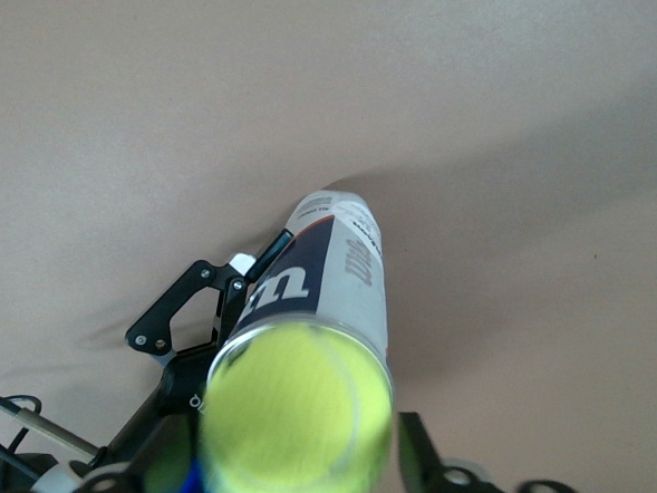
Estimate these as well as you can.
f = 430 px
### How far back from the lens is the can @ (330, 280)? Give it in inches. Answer in JSON.
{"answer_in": 7.3}

### does the tool need to go right to center on the can @ (330, 280)
Answer in JSON.
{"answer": true}

### Looking at the wrist camera feed, what's the up/down separation between the can @ (330, 280) and the gripper's pointing line? Give it in inches. Answer in JSON. Use signs: + is up.
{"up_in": 2.1}

